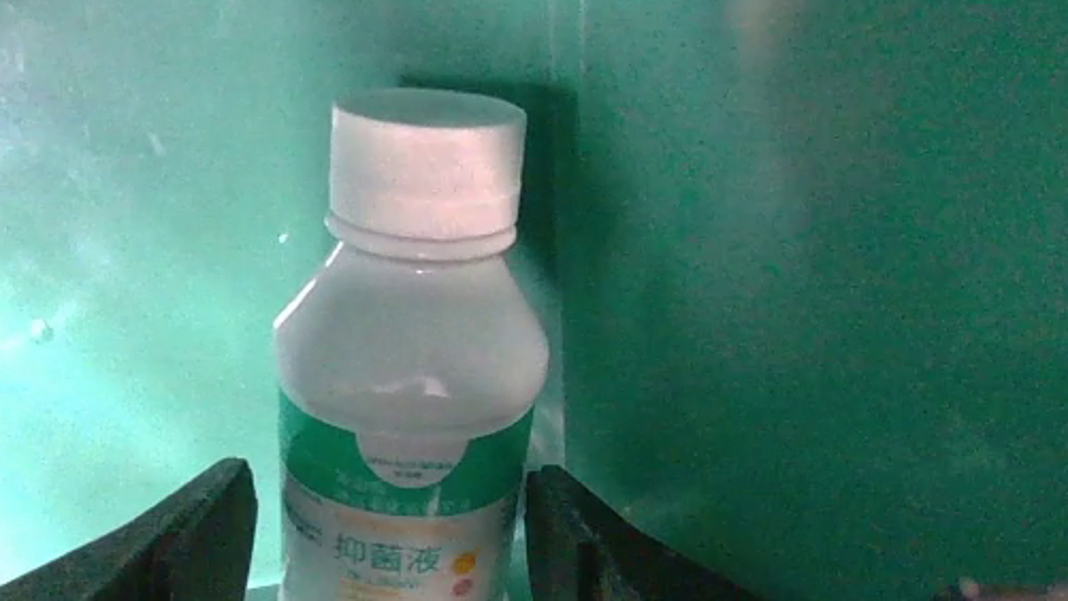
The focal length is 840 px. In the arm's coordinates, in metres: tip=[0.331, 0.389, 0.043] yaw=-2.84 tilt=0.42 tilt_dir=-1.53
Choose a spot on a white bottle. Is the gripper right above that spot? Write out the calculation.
White bottle: pixel (414, 348)
Going straight down, the gripper lands at: (405, 467)
Error right in the picture ≈ 0.000 m
Error up in the picture ≈ 0.036 m
Picture right, in the arm's axes = (cos(yaw), sin(yaw)) = (cos(-2.84), sin(-2.84)) = (-0.955, -0.297)
Picture up, in the arm's axes = (-sin(yaw), cos(yaw)) = (0.297, -0.955)
Move = error right × picture right + error up × picture up = 0.000 × (-0.955, -0.297) + 0.036 × (0.297, -0.955) = (0.011, -0.034) m
New position = tip + move = (0.331, 0.389) + (0.011, -0.034) = (0.342, 0.355) m
Distance to move = √(0.011² + (-0.034)²) = 0.036 m
Lined up (within 0.02 m)? 0.036 ≥ 0.02, so no
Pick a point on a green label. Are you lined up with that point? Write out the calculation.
Green label: pixel (414, 476)
Going straight down, the gripper lands at: (405, 467)
Error right in the picture ≈ -0.001 m
Error up in the picture ≈ 0.018 m
Picture right, in the arm's axes = (cos(yaw), sin(yaw)) = (cos(-2.84), sin(-2.84)) = (-0.955, -0.297)
Picture up, in the arm's axes = (-sin(yaw), cos(yaw)) = (0.297, -0.955)
Move = error right × picture right + error up × picture up = -0.001 × (-0.955, -0.297) + 0.018 × (0.297, -0.955) = (0.006, -0.017) m
New position = tip + move = (0.331, 0.389) + (0.006, -0.017) = (0.337, 0.372) m
Distance to move = √(0.006² + (-0.017)²) = 0.018 m
Lined up (within 0.02 m)? 0.018 < 0.02, so yes
